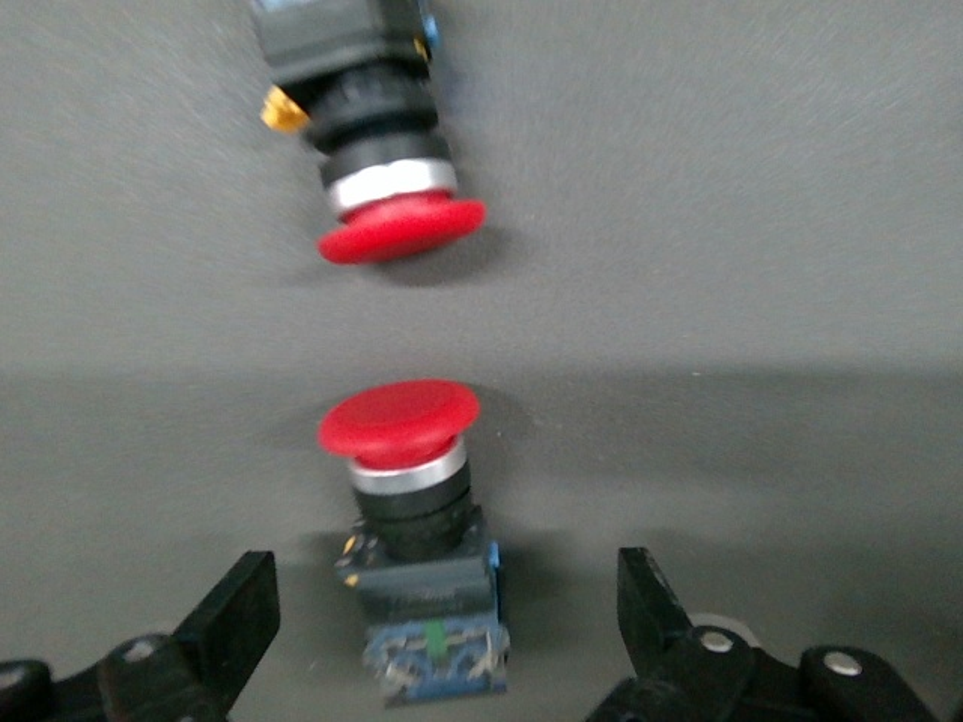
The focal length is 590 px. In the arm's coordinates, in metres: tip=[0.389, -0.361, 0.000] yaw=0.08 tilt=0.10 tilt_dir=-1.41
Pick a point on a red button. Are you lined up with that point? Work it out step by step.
Red button: at (402, 424)
Going straight down, the gripper lands at: (449, 587)
Gap right in the image ≈ -0.008 m
Gap up in the image ≈ 0.054 m
Image right, in the arm's axes = (cos(yaw), sin(yaw)) = (cos(0.08), sin(0.08)) = (0.997, 0.080)
Image up, in the arm's axes = (-sin(yaw), cos(yaw)) = (-0.080, 0.997)
Move = gap right · image right + gap up · image up = -0.008 · (0.997, 0.080) + 0.054 · (-0.080, 0.997) = (-0.012, 0.053) m
New position = tip + move = (0.389, -0.361) + (-0.012, 0.053) = (0.377, -0.308) m
Distance to move = √((-0.012)² + 0.053²) = 0.054 m
Lined up (within 0.02 m)? 0.054 ≥ 0.02, so no
